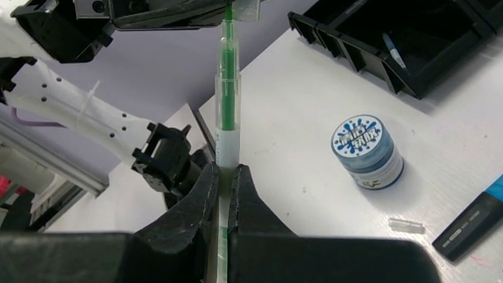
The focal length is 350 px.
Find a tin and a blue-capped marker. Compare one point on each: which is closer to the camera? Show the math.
Tin: pixel (365, 151), depth ≈ 37.4 cm
Blue-capped marker: pixel (479, 215), depth ≈ 32.0 cm
Comparison: 32.0 < 37.4
Answer: blue-capped marker
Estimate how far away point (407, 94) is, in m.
0.473
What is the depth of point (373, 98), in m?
0.506
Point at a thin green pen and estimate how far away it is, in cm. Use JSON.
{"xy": [228, 88], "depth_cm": 12.5}
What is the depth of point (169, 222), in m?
0.086
